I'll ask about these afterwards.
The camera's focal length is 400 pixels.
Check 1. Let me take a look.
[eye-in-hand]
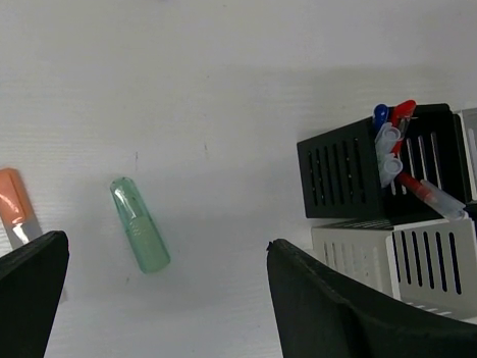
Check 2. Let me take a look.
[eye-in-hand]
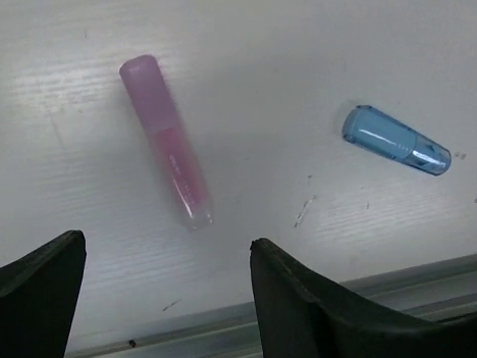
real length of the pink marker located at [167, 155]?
4.7 inches
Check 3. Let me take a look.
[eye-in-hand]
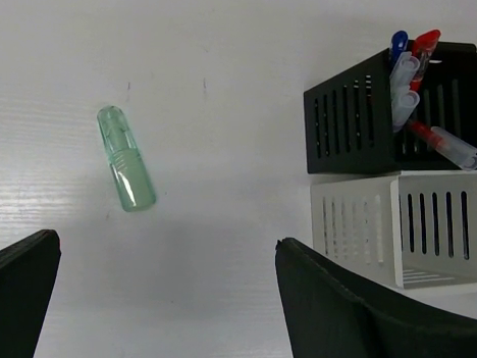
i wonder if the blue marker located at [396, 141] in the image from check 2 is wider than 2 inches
no
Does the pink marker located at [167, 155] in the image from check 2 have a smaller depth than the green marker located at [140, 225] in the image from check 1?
yes
